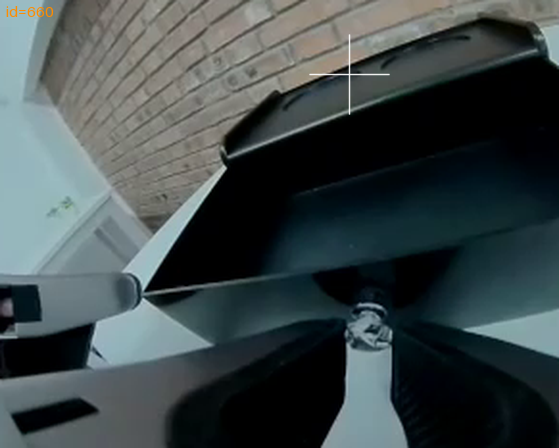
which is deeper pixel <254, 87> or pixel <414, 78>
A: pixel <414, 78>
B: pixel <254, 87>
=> B
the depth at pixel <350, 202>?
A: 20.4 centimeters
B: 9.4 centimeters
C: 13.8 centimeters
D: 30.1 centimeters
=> A
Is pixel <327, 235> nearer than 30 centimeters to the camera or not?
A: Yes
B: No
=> A
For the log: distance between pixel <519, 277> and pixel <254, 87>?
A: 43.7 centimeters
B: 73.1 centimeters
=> B
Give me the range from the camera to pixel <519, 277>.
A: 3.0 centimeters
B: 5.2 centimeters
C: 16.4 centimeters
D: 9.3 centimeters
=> D
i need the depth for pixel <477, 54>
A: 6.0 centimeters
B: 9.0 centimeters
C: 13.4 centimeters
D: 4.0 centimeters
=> C
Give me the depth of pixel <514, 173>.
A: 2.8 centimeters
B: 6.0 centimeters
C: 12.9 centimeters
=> C
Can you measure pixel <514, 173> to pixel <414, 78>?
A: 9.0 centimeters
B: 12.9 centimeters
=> A
